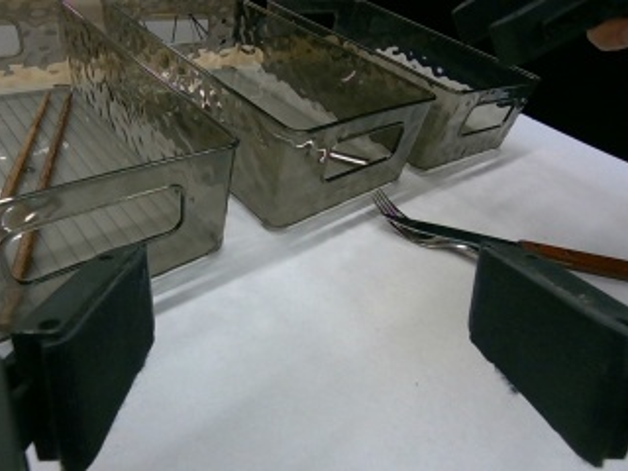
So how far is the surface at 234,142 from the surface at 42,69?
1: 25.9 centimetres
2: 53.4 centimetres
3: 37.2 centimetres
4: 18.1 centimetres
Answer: 1
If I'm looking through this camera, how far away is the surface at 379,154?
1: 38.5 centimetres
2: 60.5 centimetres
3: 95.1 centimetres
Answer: 1
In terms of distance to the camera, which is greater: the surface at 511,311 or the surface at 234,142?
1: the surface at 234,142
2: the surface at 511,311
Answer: 1
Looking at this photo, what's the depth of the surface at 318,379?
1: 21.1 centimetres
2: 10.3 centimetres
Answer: 1
